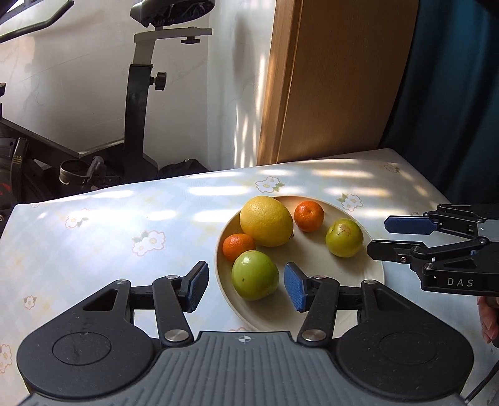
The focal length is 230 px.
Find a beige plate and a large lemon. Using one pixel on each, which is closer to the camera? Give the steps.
Beige plate: at (273, 313), depth ≈ 21.9 cm
Large lemon: at (265, 219), depth ≈ 24.5 cm
Comparison: 21.9 < 24.5
Closer to the camera: beige plate
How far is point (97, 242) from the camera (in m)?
0.262
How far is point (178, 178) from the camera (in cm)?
37.4
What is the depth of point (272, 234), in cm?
24.8
